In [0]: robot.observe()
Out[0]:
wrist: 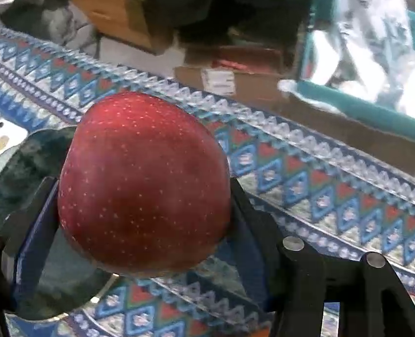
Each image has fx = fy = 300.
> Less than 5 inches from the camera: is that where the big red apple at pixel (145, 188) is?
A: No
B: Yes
B: Yes
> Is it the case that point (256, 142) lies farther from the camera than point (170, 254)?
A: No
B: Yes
B: Yes
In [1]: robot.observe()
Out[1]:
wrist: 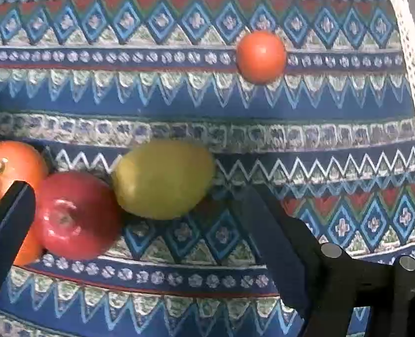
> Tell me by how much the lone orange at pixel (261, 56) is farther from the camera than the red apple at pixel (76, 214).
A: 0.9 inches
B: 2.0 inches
B: 2.0 inches
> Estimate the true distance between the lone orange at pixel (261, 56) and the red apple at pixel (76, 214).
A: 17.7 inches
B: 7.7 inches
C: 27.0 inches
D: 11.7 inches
B: 7.7 inches
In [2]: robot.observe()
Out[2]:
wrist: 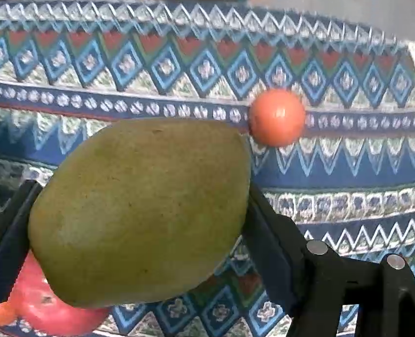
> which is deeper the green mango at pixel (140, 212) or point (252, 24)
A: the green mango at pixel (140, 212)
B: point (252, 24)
B: point (252, 24)
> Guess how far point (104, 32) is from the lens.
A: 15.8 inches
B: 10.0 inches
B: 10.0 inches
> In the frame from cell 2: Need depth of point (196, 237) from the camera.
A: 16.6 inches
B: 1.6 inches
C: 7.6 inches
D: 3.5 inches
D: 3.5 inches
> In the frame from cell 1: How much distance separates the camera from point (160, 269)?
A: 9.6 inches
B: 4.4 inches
A: 9.6 inches
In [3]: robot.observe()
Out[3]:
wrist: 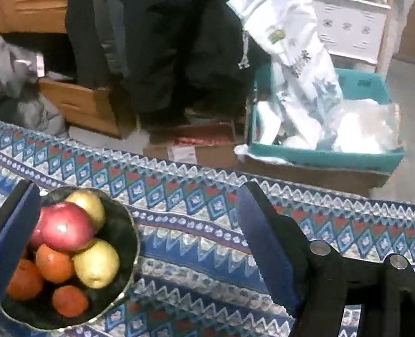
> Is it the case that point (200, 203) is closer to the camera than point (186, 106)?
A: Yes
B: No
A: Yes
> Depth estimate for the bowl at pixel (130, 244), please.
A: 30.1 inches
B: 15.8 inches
B: 15.8 inches
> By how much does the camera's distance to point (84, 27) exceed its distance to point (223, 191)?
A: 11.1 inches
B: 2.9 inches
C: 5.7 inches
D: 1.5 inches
C: 5.7 inches
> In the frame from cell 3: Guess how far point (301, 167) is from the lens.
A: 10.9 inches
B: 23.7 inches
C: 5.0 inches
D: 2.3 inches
B: 23.7 inches
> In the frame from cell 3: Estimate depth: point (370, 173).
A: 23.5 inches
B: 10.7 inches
A: 23.5 inches
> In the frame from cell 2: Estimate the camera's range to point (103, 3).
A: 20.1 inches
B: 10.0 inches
B: 10.0 inches
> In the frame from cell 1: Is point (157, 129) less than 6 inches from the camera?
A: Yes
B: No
B: No
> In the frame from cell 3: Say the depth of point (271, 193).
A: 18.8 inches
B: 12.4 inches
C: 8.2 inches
A: 18.8 inches
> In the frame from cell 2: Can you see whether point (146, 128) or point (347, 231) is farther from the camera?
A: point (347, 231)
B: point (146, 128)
A: point (347, 231)
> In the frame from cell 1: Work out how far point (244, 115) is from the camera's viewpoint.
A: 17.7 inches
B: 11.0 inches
B: 11.0 inches
